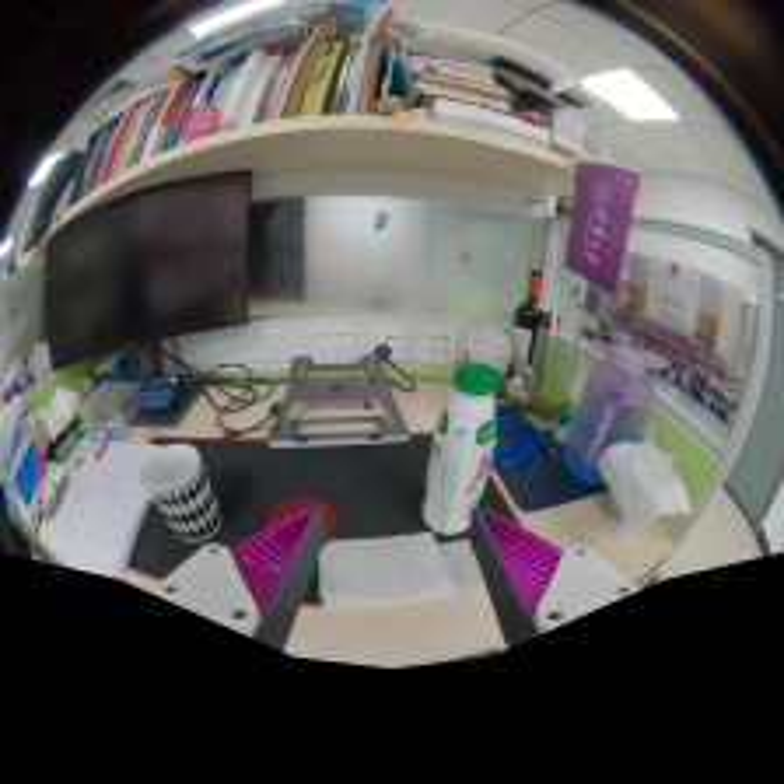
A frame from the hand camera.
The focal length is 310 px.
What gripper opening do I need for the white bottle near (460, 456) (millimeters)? Around 60 millimeters
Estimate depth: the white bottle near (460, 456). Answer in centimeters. Around 26.9 centimeters
